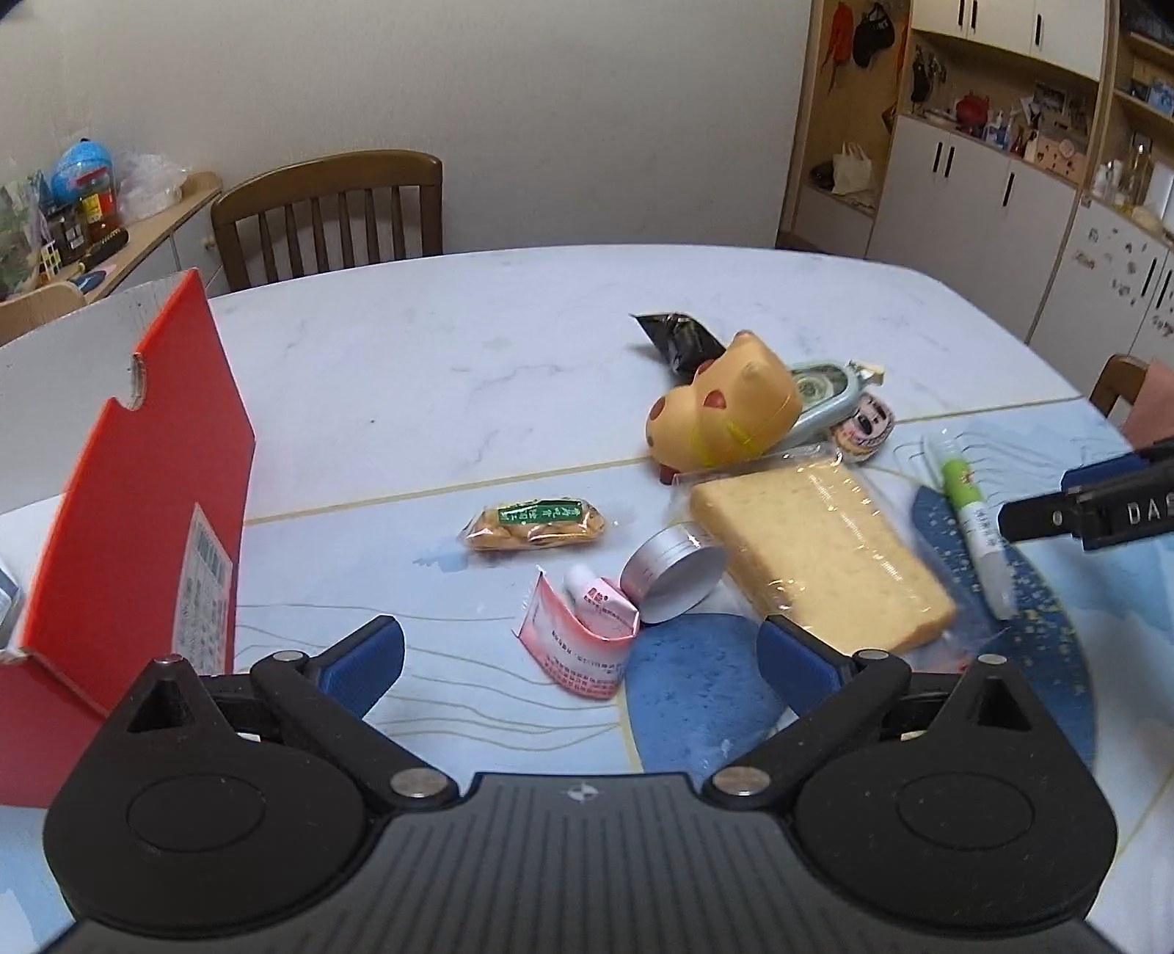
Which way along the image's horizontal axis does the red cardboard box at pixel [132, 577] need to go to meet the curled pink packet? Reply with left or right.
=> right
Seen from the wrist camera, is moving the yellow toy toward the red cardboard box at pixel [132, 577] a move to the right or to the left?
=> left
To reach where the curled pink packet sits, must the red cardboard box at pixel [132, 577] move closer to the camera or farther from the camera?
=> farther
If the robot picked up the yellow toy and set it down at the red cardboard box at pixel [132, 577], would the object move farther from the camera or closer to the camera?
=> closer
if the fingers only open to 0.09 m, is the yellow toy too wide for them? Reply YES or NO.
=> NO
